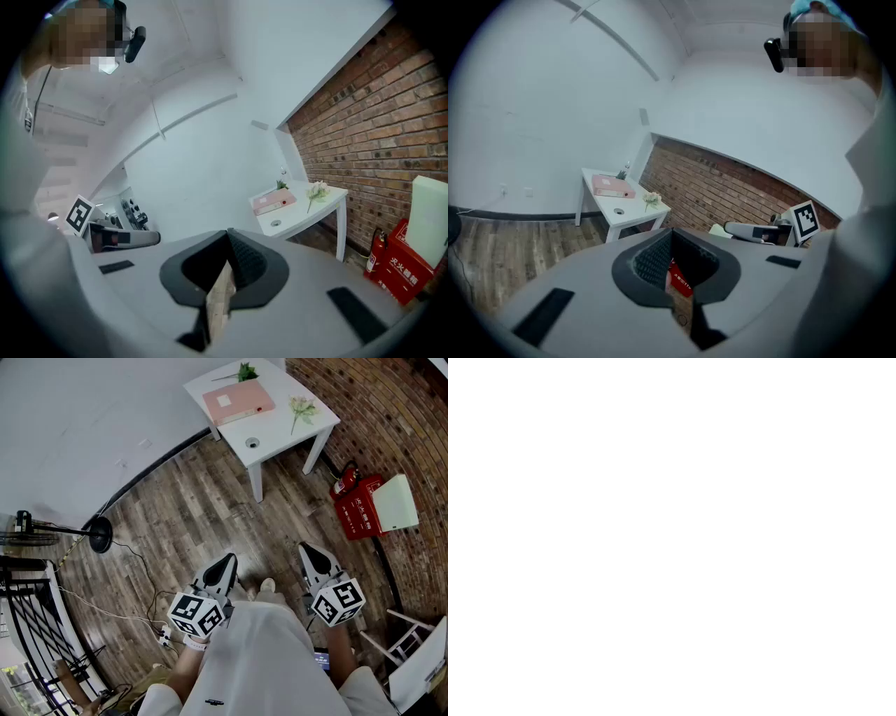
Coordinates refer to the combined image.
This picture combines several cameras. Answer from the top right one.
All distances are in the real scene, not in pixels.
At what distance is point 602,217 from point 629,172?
0.831 m

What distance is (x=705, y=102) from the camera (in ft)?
3.240

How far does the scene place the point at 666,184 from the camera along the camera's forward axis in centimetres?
129.7

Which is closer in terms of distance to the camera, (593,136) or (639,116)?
(593,136)

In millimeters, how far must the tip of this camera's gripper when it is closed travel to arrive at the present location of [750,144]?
1007

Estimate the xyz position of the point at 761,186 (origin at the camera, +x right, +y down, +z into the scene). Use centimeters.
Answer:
(84.3, 8.8, 81.9)

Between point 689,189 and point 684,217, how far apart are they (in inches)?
12.53

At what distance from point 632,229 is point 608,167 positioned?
1.016 metres

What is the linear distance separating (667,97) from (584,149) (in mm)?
1237

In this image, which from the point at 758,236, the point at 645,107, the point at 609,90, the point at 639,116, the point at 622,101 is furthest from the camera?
the point at 639,116

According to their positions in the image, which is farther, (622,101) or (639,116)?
(639,116)

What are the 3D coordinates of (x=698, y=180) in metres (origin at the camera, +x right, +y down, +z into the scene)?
(0.289, 0.025, 1.119)

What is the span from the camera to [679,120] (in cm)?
113.1

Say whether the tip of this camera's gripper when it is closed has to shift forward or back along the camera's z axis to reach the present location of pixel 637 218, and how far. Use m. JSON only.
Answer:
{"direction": "forward", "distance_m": 0.525}

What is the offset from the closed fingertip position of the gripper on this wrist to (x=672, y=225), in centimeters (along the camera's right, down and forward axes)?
(0.3, 50.8, 108.6)

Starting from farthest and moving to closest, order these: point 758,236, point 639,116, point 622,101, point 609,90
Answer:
point 639,116 → point 622,101 → point 609,90 → point 758,236

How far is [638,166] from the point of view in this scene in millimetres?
1425

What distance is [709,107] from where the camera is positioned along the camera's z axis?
96.7 centimetres

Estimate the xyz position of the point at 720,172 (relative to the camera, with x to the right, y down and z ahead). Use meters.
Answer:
(0.499, -0.048, 1.017)

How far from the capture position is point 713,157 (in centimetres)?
106.6

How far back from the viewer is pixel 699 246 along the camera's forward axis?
69mm

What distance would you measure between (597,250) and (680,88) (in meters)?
1.690

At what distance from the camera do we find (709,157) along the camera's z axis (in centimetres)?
108.9

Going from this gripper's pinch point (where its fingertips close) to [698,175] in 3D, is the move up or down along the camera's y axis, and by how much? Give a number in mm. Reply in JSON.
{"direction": "up", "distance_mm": 74}

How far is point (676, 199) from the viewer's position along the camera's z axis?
47.63 inches

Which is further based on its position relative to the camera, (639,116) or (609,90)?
(639,116)

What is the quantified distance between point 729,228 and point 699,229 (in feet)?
3.285
